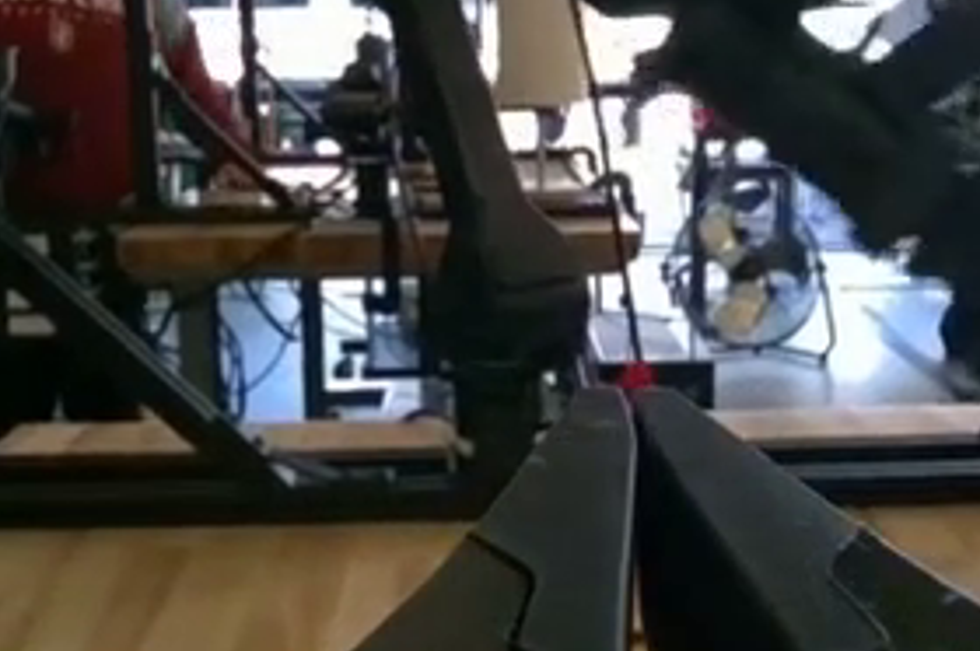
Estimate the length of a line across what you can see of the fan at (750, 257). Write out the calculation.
True size ~ 50.6 cm
Edge pixels: (673, 257), (817, 257)
Apparent size = 817 - 673 = 144 px
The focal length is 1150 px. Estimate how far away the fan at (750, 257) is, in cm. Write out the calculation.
Depth = focal length * true size / apparent size = 1150 * 50.6 / 144 = 404.1 cm
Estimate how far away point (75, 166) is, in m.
1.88
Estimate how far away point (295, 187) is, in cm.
190.7
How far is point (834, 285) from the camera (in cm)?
416.9
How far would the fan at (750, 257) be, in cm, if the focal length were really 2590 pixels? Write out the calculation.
Depth = focal length * true size / apparent size = 2590 * 50.6 / 144 = 910.1 cm
